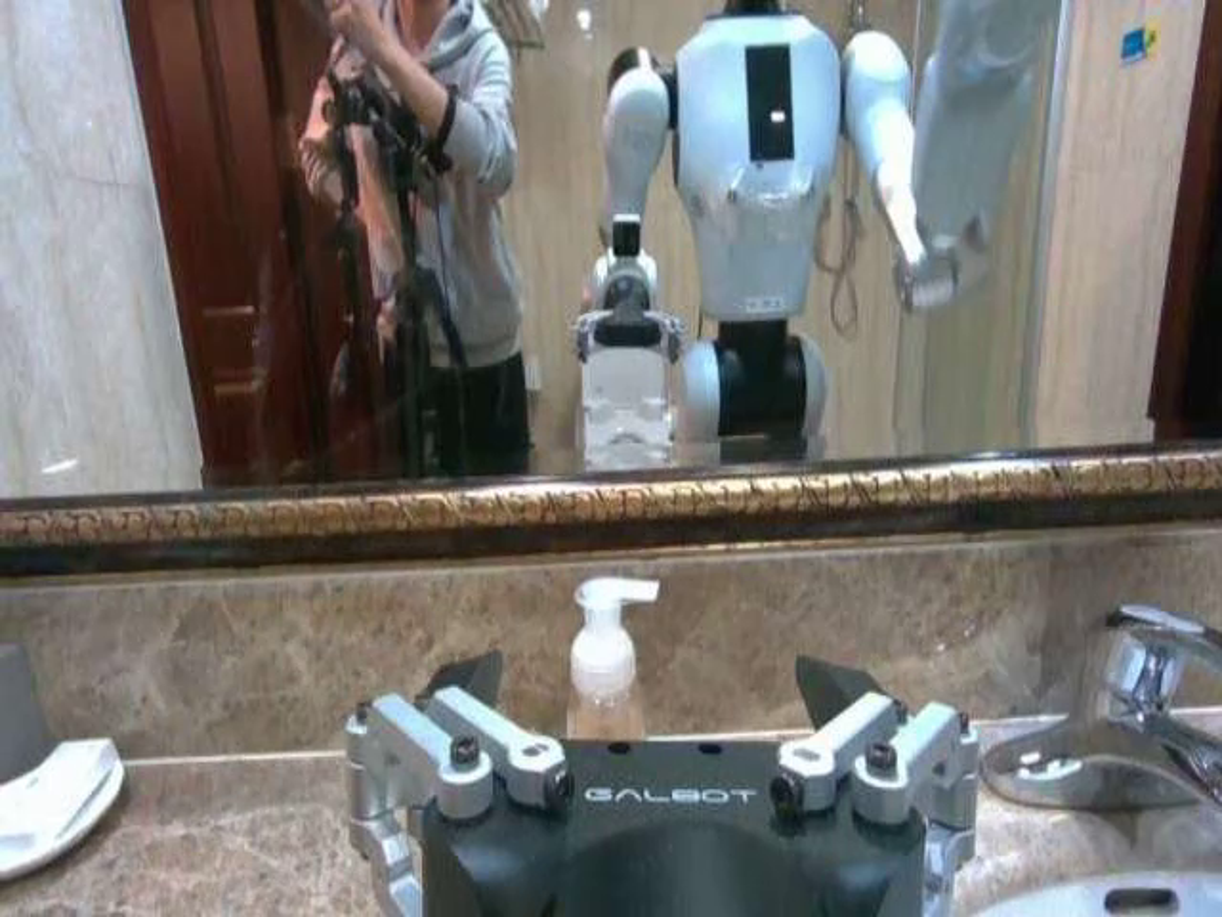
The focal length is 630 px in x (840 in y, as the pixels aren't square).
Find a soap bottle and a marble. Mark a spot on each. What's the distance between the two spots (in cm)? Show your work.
Soap bottle: at (604, 702), depth ≈ 34.9 cm
Marble: at (96, 396), depth ≈ 84.5 cm
Difference in the image plane ≈ 71.6 cm
Depth difference = 84.5 − 34.9 = 49.6 cm
Straight-line distance = √(difference in the image plane² + depth difference²) = √(71.6² + 49.6²) = 87.1 cm
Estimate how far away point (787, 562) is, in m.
0.44
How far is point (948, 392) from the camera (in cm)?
219.5
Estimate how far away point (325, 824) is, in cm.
41.5
